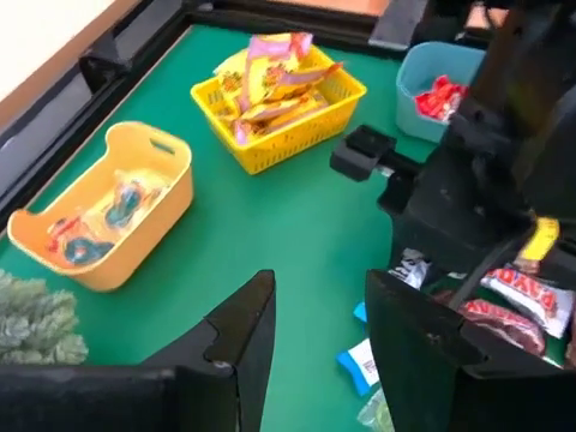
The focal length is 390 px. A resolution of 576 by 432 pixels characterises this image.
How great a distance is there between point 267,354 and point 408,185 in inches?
8.40

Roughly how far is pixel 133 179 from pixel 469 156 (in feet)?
1.034

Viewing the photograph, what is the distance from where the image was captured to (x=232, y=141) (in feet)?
1.207

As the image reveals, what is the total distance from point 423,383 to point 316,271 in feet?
0.917

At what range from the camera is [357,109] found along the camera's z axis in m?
0.471

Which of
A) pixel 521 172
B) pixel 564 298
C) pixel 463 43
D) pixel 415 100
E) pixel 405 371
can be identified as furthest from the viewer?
pixel 463 43

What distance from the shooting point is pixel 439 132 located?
1.361 ft

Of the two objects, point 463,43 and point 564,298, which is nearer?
point 564,298

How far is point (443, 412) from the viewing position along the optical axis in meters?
0.063

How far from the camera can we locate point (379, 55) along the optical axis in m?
0.527

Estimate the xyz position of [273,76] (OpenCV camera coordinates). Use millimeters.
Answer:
(-17, -151, 420)

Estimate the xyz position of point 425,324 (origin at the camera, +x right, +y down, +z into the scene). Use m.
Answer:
(0.025, 0.020, 0.072)

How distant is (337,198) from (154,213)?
179 mm

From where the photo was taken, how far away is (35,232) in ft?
1.086

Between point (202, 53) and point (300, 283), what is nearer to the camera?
point (300, 283)

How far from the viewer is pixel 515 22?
19.4 centimetres

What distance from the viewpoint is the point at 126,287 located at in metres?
0.343

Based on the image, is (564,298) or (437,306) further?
(564,298)

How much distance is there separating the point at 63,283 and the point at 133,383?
370mm

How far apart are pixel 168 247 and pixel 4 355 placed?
172 mm

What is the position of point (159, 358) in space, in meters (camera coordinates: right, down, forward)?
(-0.020, 0.022, 0.059)

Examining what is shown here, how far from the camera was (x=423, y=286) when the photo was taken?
0.314 m

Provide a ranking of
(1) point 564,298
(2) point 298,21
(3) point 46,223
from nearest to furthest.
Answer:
1. (1) point 564,298
2. (3) point 46,223
3. (2) point 298,21
